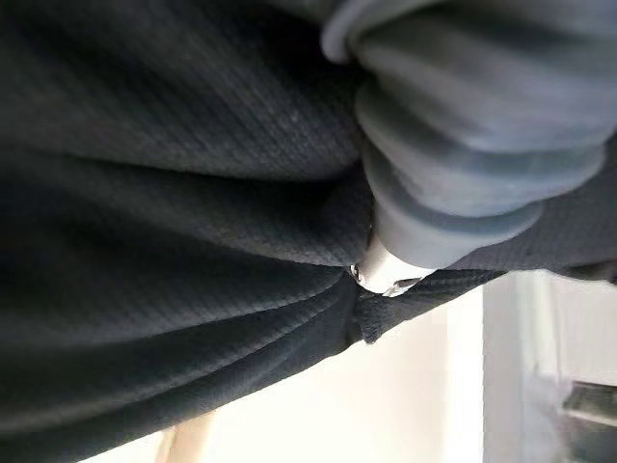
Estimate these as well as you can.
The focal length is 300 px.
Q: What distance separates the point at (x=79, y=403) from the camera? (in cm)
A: 7.6 cm.
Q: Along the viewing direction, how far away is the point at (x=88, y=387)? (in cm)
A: 7.7 cm.
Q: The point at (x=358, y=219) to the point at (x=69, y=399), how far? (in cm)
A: 8.5 cm.
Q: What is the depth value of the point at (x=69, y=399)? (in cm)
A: 7.5 cm.
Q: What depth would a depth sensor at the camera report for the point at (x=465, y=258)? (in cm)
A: 8.4 cm.
